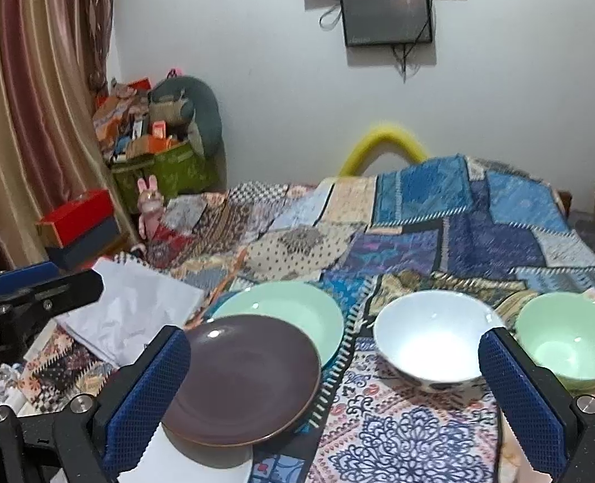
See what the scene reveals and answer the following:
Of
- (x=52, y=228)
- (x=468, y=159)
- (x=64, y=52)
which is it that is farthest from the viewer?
(x=64, y=52)

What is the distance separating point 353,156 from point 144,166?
1.04 meters

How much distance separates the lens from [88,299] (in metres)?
0.16

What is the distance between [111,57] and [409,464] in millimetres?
2508

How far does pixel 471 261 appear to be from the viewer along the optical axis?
544mm

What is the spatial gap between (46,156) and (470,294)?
1.89 m

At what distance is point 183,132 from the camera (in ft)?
5.71

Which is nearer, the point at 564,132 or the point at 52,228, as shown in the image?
the point at 52,228

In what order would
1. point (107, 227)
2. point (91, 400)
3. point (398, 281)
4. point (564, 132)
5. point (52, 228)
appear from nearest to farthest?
1. point (91, 400)
2. point (398, 281)
3. point (52, 228)
4. point (107, 227)
5. point (564, 132)

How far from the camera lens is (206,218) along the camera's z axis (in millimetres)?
1148

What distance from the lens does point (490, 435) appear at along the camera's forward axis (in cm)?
24.0

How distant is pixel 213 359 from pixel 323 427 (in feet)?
0.53

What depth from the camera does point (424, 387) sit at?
29.9 centimetres

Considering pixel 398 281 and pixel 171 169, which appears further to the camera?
pixel 171 169

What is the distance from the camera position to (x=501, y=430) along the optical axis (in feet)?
0.79

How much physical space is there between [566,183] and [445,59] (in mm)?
870

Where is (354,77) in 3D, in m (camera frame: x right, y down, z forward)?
(0.255, -0.778, 1.487)

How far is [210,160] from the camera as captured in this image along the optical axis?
186.2cm

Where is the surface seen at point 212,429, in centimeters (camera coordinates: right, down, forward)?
(-8.8, 18.4, 29.6)

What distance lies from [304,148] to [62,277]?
169.3 cm

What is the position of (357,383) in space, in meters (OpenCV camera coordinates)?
(0.060, 0.148, 0.335)

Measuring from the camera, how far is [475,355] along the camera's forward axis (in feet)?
1.09

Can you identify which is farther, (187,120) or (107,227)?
(187,120)
